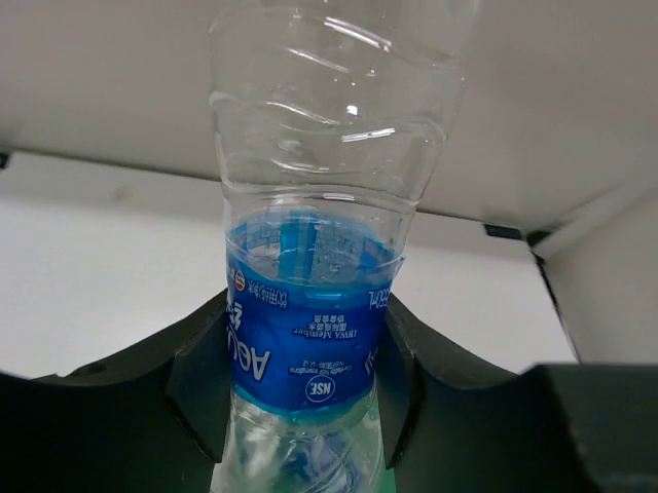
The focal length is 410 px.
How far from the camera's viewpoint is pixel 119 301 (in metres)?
0.534

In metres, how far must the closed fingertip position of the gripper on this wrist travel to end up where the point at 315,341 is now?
0.048

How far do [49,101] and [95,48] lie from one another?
0.389ft

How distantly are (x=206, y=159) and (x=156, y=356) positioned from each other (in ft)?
2.008

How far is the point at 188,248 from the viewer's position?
0.609m

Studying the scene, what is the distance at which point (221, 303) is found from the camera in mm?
123

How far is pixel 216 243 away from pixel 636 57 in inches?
25.12

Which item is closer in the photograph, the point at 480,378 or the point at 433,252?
the point at 480,378

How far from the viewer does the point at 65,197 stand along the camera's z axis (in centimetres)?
58.3

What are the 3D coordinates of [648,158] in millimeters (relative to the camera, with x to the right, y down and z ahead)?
(582, -163, 710)

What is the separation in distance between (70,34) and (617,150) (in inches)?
32.83

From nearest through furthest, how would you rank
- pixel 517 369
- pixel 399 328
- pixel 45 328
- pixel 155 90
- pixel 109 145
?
1. pixel 399 328
2. pixel 45 328
3. pixel 155 90
4. pixel 109 145
5. pixel 517 369

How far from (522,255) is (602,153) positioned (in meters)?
0.266

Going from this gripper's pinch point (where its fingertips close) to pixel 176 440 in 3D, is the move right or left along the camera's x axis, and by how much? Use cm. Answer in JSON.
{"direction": "left", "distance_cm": 2.3}

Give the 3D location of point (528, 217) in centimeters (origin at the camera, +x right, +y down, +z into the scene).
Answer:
(45.4, -7.3, 87.6)

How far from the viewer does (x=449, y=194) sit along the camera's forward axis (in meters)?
0.782

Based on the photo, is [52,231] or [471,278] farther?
[471,278]

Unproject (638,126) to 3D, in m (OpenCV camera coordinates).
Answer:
(0.510, -0.199, 0.641)

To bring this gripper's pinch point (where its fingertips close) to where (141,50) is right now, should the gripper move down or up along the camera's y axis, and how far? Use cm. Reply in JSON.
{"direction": "up", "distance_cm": 25.7}

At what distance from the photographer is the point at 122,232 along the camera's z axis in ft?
1.921

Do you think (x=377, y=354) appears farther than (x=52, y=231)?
No

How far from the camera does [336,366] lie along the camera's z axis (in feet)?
0.353

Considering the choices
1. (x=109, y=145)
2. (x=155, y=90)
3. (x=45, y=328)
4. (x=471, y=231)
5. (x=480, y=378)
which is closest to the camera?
(x=480, y=378)

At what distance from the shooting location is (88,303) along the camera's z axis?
1.704 feet

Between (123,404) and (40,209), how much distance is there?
0.627 metres

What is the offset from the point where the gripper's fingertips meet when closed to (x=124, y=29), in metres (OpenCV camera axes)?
(-0.219, -0.270, 0.307)

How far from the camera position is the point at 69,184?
0.595m
